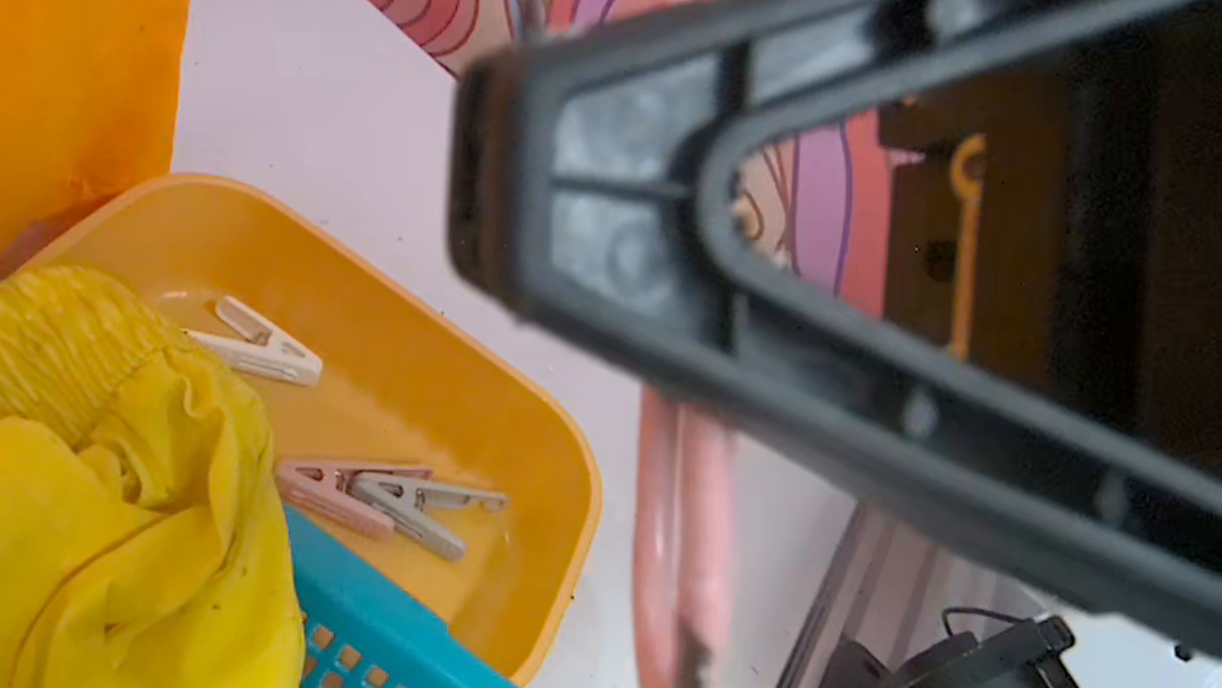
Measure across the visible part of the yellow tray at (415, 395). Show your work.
Physical size ≈ 9.0 cm
Edge pixels: (294, 455), (423, 304)
Size in pixels = √((423 - 294)² + (455 - 304)²) = 199 px
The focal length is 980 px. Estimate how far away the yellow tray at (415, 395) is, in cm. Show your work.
Depth = focal length · physical size / size in pixels = 980 · 9.0 / 199 = 44.3 cm
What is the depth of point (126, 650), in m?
0.233
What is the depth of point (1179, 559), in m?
0.075
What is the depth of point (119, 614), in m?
0.233
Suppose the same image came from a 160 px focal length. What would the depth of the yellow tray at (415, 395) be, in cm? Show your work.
Depth = focal length · physical size / size in pixels = 160 · 9.0 / 199 = 7.2 cm
